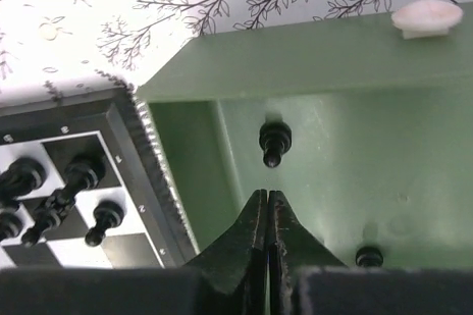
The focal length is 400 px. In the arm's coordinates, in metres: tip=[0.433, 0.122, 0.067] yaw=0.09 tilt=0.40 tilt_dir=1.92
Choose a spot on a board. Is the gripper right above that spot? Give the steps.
Board: at (50, 134)
Spot straight below the gripper: (277, 147)
Error right in the picture ≈ -0.109 m
Error up in the picture ≈ 0.007 m
Picture right, in the arm's axes = (cos(yaw), sin(yaw)) = (cos(0.09), sin(0.09)) = (0.996, 0.090)
Picture up, in the arm's axes = (-sin(yaw), cos(yaw)) = (-0.090, 0.996)
Move = error right × picture right + error up × picture up = -0.109 × (0.996, 0.090) + 0.007 × (-0.090, 0.996) = (-0.109, -0.003) m
Goal = tip + move = (0.433, 0.122) + (-0.109, -0.003) = (0.324, 0.119) m
Length of the move = √((-0.109)² + (-0.003)²) = 0.109 m
Lined up (within 0.02 m)? 0.109 ≥ 0.02, so no
